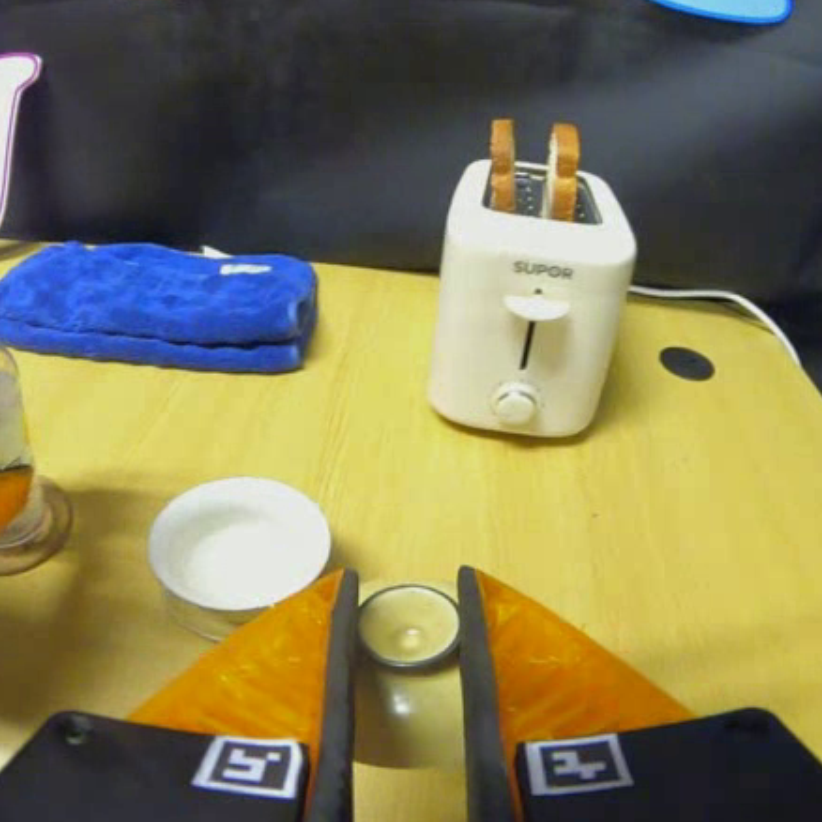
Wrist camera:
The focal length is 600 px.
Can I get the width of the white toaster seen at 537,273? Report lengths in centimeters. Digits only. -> 11.9
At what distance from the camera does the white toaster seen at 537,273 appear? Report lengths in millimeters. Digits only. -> 361
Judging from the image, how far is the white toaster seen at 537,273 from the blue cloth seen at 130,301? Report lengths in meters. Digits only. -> 0.385
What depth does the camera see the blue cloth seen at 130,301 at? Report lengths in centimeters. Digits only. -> 53.0
